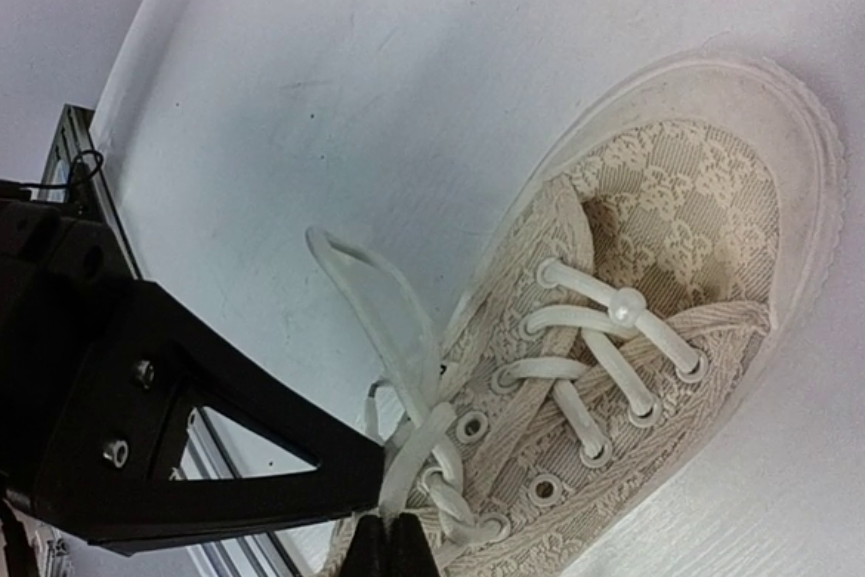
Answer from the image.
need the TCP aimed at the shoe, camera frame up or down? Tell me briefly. Up.
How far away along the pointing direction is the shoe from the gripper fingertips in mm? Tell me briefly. That'd be 57 mm.
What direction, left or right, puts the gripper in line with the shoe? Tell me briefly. Right for the shoe.
